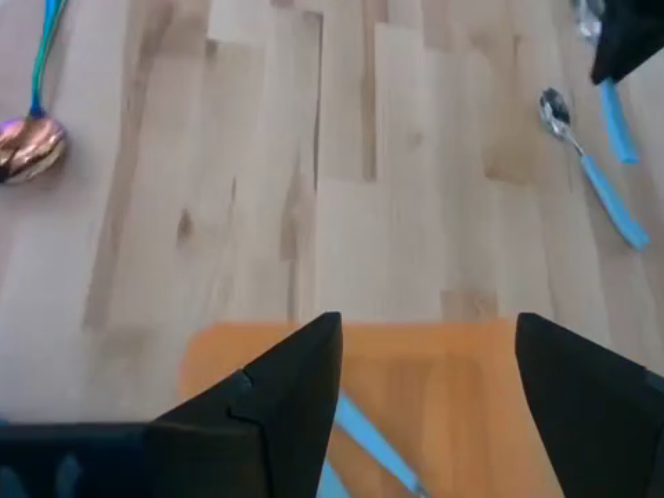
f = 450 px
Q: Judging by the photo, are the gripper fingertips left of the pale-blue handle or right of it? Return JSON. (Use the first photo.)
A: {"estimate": "left"}
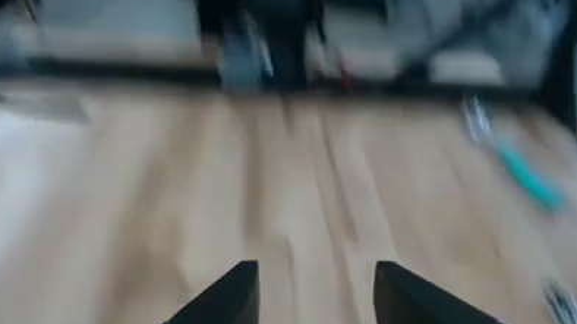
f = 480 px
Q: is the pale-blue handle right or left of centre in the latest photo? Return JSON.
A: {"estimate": "right"}
